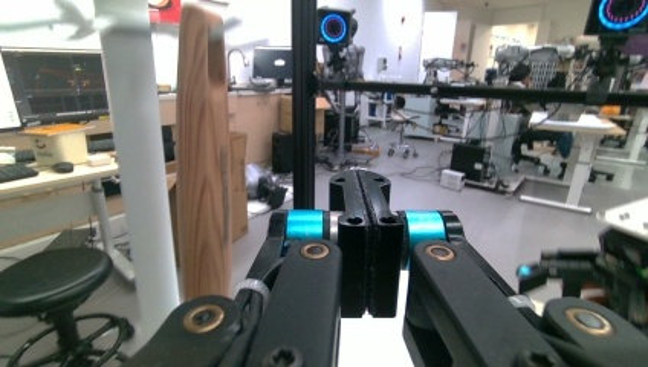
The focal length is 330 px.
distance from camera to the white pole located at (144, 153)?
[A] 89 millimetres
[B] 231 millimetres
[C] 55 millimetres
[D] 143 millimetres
D
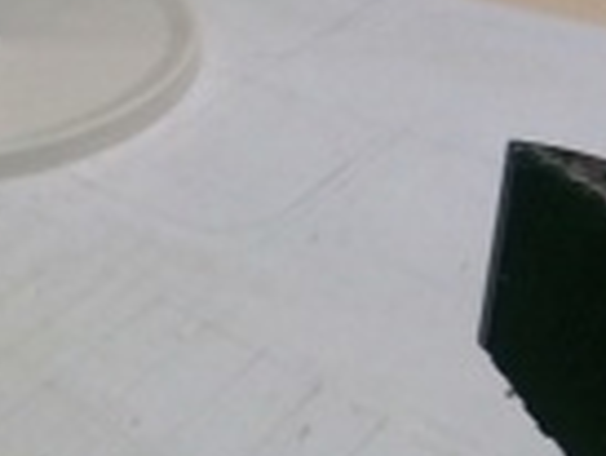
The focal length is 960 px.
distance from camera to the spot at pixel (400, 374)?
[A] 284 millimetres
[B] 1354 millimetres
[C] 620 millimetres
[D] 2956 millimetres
A
